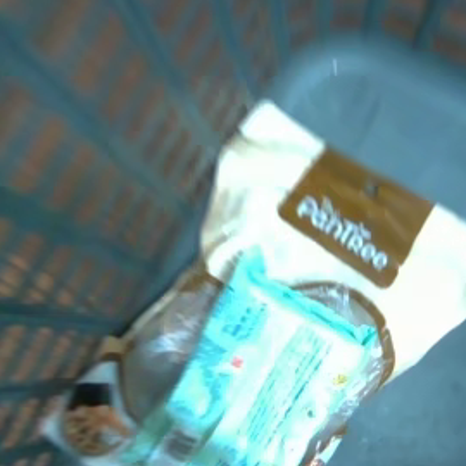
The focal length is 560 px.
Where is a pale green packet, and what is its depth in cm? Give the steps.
Location: (251, 403)
Opposite edges: (192, 359), (312, 437)
Span in the image = sqrt((312 - 192)^2 + (437 - 359)^2) = 143 px
Physical span: about 6.6 cm
Depth = focal length * physical span / span in the image = 560 * 6.6 / 143 = 25.8 cm
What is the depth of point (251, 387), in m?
0.259
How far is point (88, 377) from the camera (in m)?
0.299
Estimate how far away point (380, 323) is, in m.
0.287
